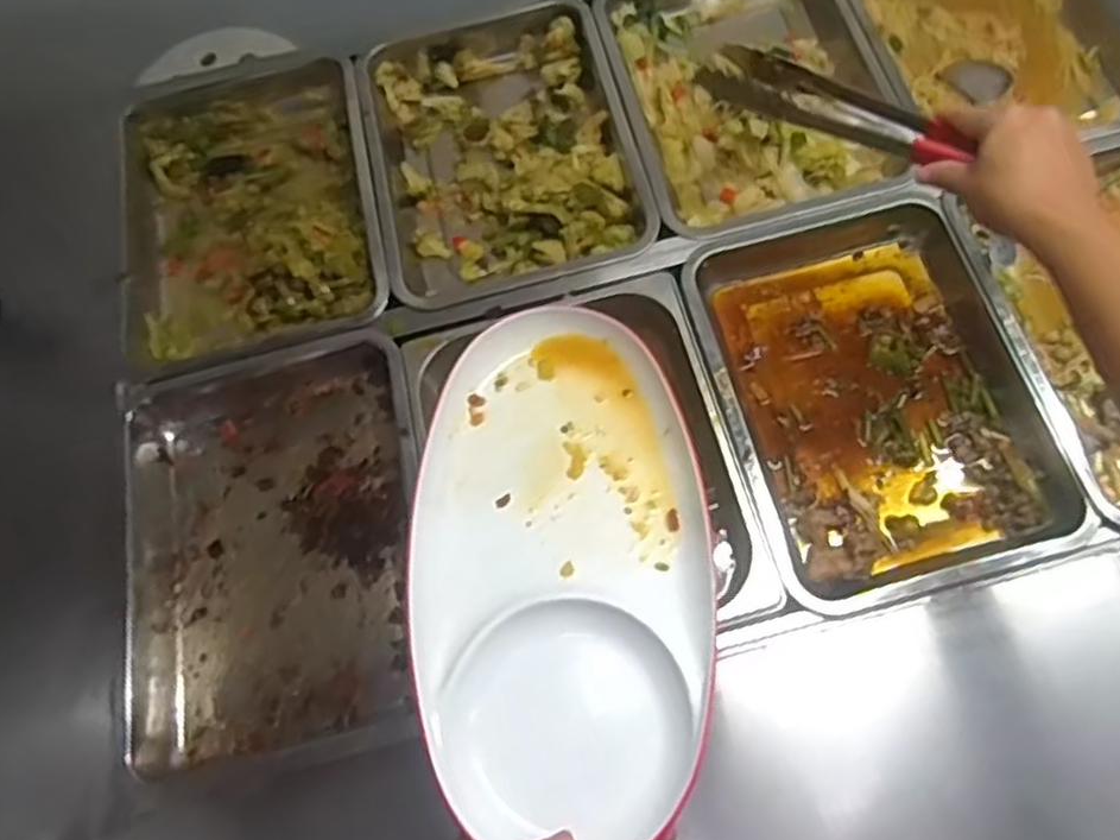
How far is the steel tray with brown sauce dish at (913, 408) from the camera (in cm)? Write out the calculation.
Endpoints: (814, 223), (948, 586)
Actual span ~ 34.4 cm
Apparent span = sqrt((948 - 814)**2 + (586 - 223)**2) = 387 px
Focal length ~ 850 px
Depth = focal length * actual span / apparent span = 850 * 34.4 / 387 = 75.6 cm
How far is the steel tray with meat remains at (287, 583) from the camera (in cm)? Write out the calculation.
Endpoints: (276, 356), (274, 761)
Actual span ~ 35.7 cm
Apparent span = sqrt((276 - 274)**2 + (761 - 356)**2) = 405 px
Depth = focal length * actual span / apparent span = 850 * 35.7 / 405 = 74.9 cm
